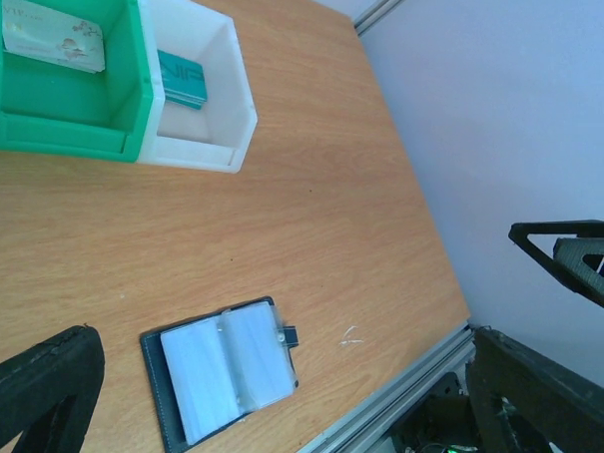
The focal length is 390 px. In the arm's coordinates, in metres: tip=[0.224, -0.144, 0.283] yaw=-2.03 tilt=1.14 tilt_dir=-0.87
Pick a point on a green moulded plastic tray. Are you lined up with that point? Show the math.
Green moulded plastic tray: pixel (46, 108)
Going straight down, the gripper lands at: (31, 402)
Gap right in the picture ≈ -0.062 m (as if seen from straight overhead; perspective puts the point's pixel right of the landing spot)
Gap up in the picture ≈ 0.239 m
Picture right, in the arm's axes = (cos(yaw), sin(yaw)) = (cos(-2.03), sin(-2.03)) = (-0.443, -0.896)
Picture up, in the arm's axes = (-sin(yaw), cos(yaw)) = (0.896, -0.443)
Move = gap right × picture right + gap up × picture up = -0.062 × (-0.443, -0.896) + 0.239 × (0.896, -0.443) = (0.242, -0.050) m
Target = tip + move = (0.224, -0.144) + (0.242, -0.050) = (0.466, -0.194) m
Distance to move = √(0.242² + (-0.050)²) = 0.247 m
Lined up (within 0.02 m)? 0.247 ≥ 0.02, so no
